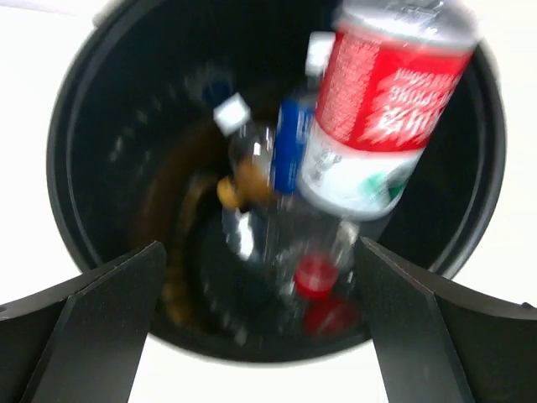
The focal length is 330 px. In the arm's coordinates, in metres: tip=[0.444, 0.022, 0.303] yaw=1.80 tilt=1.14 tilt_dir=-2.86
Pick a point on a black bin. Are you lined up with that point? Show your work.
Black bin: at (71, 126)
Spot straight below the gripper: (293, 275)
Gap right in the picture ≈ -0.099 m
Gap up in the picture ≈ 0.065 m
Picture right, in the arm's axes = (cos(yaw), sin(yaw)) = (cos(1.80), sin(1.80)) = (-0.227, 0.974)
Picture up, in the arm's axes = (-sin(yaw), cos(yaw)) = (-0.974, -0.227)
Move = gap right * picture right + gap up * picture up = -0.099 * (-0.227, 0.974) + 0.065 * (-0.974, -0.227) = (-0.041, -0.111) m
Goal = tip + move = (0.444, 0.022) + (-0.041, -0.111) = (0.403, -0.089) m
Distance to move = sqrt((-0.041)^2 + (-0.111)^2) = 0.118 m
Lined up (within 0.02 m)? 0.118 >= 0.02, so no
